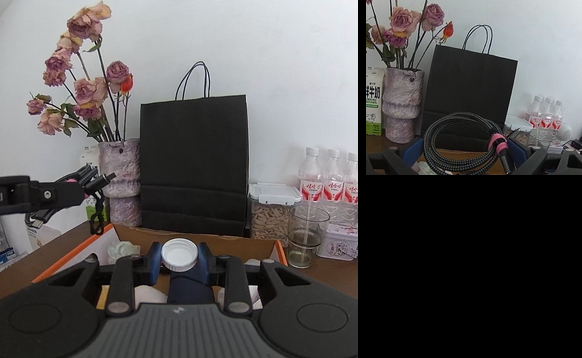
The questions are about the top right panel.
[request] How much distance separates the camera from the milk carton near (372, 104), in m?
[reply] It's roughly 0.420 m from the lens.
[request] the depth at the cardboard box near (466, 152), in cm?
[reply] It's 35.9 cm away.
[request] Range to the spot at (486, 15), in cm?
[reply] Roughly 53.5 cm from the viewpoint.
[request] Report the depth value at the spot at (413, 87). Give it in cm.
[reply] The spot at (413, 87) sits about 42.6 cm away.
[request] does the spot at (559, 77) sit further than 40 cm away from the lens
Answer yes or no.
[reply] yes
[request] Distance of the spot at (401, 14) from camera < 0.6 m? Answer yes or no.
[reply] yes
